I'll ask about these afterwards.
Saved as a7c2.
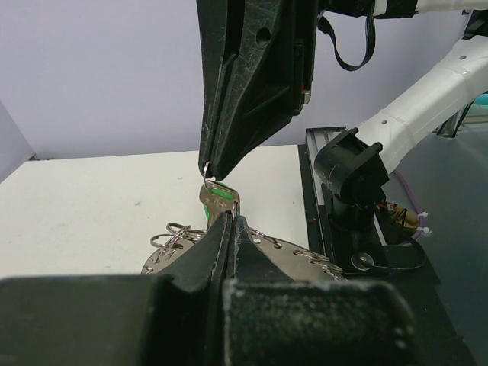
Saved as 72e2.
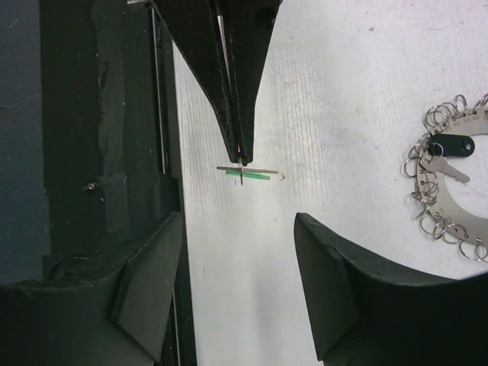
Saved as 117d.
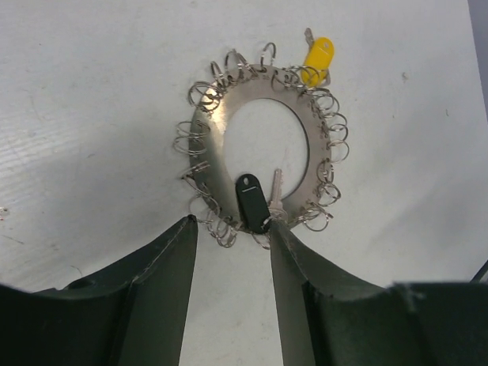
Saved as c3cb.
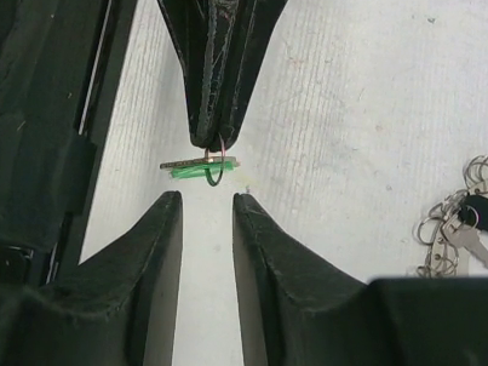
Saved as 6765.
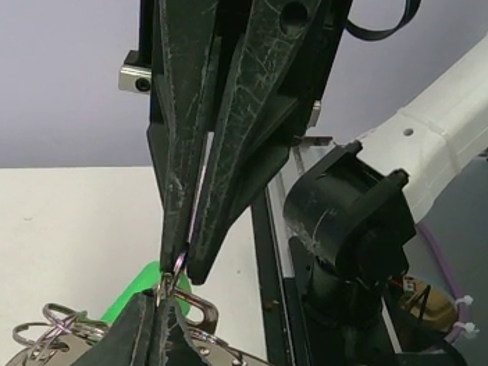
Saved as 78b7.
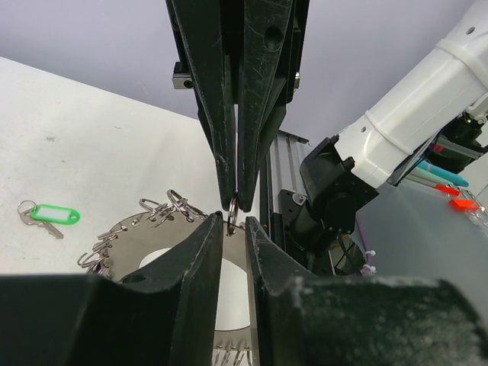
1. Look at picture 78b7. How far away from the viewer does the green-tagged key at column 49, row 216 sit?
Approximately 32.6 centimetres
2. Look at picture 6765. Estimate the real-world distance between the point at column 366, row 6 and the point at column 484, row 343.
Approximately 38.5 centimetres
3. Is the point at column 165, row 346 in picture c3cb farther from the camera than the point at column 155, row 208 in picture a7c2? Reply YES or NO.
NO
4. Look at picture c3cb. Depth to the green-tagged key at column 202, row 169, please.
Approximately 16.1 centimetres
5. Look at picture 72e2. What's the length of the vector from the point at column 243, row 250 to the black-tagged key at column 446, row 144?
Approximately 23.0 centimetres
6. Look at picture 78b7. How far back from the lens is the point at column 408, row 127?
Approximately 29.3 centimetres
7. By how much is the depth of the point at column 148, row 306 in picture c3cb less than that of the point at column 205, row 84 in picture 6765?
8.4 centimetres
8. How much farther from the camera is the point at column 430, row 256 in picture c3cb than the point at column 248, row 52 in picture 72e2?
22.8 centimetres
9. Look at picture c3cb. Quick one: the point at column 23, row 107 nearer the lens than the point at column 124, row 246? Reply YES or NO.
NO
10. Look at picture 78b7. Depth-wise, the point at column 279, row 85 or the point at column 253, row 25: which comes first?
The point at column 253, row 25
